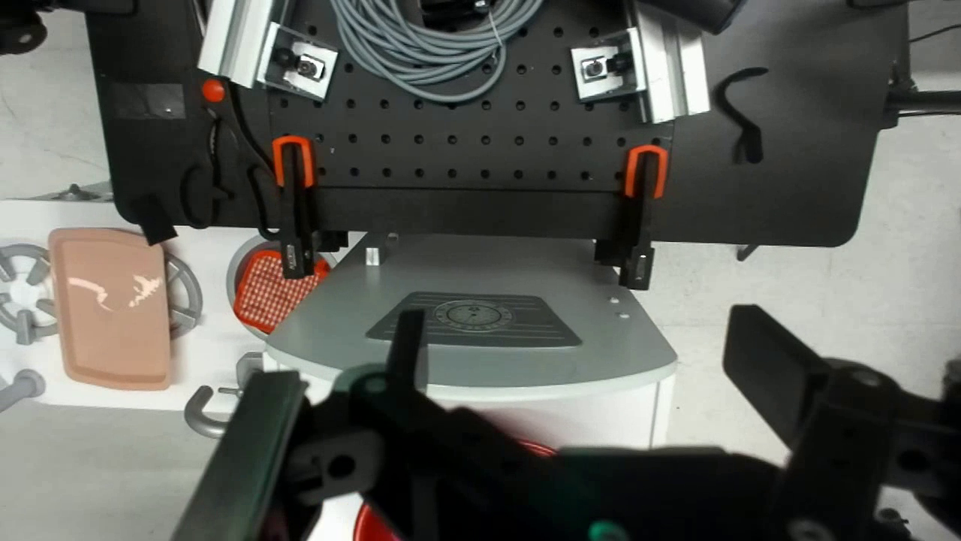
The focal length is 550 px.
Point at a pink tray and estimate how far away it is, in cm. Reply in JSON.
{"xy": [117, 315], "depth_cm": 72.5}
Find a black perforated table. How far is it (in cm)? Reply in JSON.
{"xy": [465, 207], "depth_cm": 43.7}
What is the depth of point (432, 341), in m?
0.334
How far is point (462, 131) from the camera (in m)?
0.414
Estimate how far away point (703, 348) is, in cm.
122.7
